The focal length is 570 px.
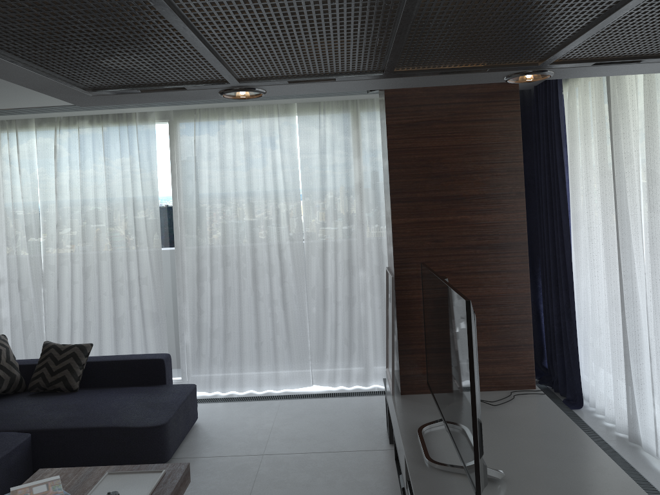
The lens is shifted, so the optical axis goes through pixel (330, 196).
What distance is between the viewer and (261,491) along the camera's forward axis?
333 centimetres

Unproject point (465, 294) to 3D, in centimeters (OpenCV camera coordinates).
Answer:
(80, 58, 336)

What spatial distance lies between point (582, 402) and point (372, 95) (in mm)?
2928

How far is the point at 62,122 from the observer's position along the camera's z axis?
519 centimetres

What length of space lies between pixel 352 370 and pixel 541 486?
2.89m

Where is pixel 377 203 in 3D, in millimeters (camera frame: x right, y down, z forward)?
(417, 59, 5009)

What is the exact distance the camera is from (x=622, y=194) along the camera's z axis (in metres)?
3.60

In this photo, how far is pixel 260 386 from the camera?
5046mm

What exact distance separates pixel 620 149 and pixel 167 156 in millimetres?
3735

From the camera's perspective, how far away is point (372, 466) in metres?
3.56

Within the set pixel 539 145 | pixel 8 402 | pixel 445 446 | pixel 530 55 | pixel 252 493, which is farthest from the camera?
pixel 539 145

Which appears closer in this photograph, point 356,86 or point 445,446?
point 356,86

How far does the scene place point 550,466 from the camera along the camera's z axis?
7.89ft

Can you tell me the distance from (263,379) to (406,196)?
101 inches

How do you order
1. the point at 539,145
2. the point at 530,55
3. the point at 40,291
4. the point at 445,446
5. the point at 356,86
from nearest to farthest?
the point at 530,55
the point at 356,86
the point at 445,446
the point at 539,145
the point at 40,291

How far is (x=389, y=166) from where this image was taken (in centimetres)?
338

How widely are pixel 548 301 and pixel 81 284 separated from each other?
4.12 m

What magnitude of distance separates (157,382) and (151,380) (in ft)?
0.18

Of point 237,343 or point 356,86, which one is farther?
point 237,343

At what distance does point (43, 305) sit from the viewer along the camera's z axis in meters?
5.19

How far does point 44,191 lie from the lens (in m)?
5.19

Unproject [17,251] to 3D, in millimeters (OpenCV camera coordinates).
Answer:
(-2828, 498, 5156)

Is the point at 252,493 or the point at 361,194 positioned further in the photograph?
the point at 361,194
